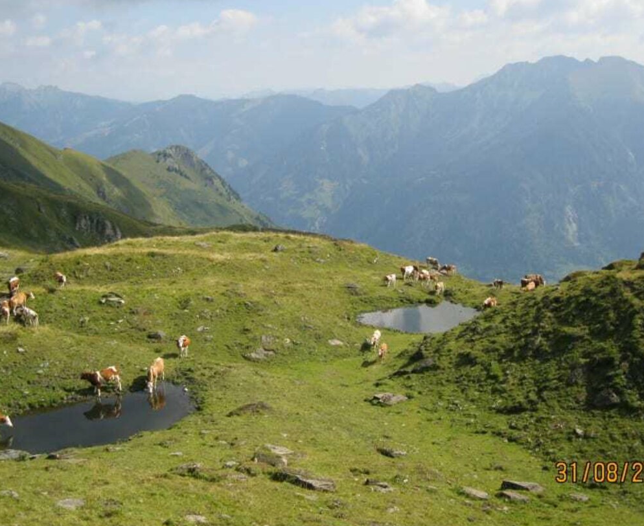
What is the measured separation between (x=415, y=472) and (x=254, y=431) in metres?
8.85

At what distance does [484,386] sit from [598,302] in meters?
10.4

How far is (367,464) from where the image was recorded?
28.0m

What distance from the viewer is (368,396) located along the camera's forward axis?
41.1 m

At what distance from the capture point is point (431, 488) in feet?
84.1

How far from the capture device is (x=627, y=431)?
30422 millimetres

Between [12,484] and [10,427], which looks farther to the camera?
[10,427]

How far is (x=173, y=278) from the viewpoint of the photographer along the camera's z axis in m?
65.7

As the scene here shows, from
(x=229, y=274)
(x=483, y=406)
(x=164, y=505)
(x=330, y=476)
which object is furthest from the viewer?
(x=229, y=274)

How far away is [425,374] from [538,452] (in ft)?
43.8

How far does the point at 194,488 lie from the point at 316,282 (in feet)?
169

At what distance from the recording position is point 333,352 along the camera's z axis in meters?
52.7

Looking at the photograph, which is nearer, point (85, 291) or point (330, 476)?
point (330, 476)

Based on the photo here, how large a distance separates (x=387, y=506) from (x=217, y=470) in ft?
23.2

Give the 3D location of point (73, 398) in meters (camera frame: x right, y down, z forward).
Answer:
(-15.98, 8.69, 37.14)

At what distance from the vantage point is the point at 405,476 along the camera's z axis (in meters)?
26.6

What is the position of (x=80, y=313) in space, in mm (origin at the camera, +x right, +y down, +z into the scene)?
(-21282, 4436, 50682)

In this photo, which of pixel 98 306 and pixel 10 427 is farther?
pixel 98 306

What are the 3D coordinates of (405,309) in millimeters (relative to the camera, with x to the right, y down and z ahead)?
(10080, 5619, 70260)

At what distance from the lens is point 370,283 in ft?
252

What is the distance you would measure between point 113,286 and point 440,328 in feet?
116

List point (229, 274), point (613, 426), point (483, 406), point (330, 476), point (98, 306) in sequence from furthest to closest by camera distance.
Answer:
point (229, 274)
point (98, 306)
point (483, 406)
point (613, 426)
point (330, 476)

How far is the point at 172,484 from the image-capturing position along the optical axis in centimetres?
2199
